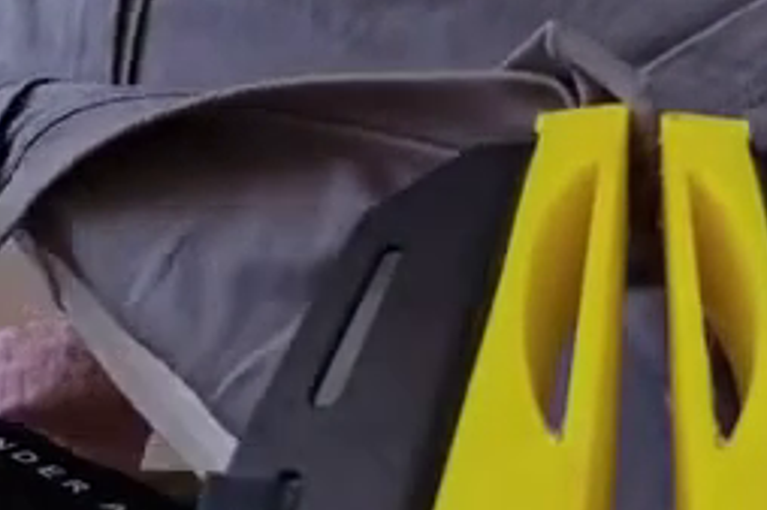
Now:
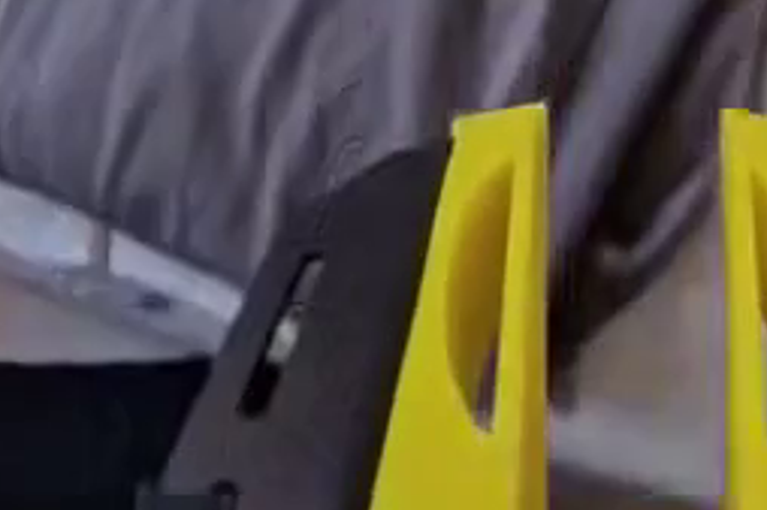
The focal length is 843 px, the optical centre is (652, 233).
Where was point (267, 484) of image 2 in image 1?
on the gripper
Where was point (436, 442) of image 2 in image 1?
moved
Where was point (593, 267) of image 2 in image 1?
out of view
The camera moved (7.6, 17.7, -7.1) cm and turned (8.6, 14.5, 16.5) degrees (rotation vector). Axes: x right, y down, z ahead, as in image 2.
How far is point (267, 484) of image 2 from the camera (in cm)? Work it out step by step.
Match in image 1: it moves with the camera, so can't triangulate
Estimated depth ≈ 7.0 cm
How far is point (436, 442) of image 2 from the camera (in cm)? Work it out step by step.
Match in image 1: it moved, so can't triangulate
Estimated depth ≈ 7.4 cm
